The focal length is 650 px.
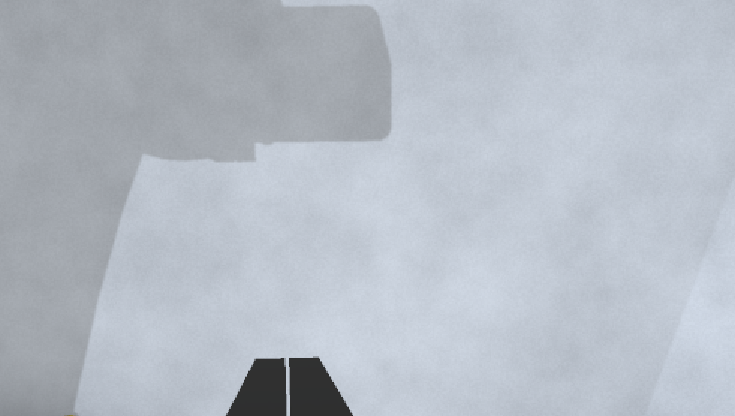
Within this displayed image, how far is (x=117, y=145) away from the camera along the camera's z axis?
0.769 feet

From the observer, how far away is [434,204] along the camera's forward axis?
0.251m

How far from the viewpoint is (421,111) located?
24.4 centimetres

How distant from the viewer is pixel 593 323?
265 mm

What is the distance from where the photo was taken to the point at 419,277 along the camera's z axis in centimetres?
25.5

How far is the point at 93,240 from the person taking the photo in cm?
24.0

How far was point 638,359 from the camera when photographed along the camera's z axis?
27.0 cm

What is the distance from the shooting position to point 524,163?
25.1 centimetres

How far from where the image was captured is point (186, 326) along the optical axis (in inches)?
9.84
